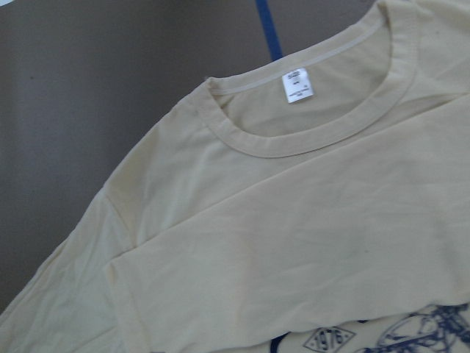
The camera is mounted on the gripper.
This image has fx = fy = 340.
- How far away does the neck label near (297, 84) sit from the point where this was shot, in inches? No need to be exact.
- 11 inches.
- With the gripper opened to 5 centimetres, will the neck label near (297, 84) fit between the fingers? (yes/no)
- Yes.
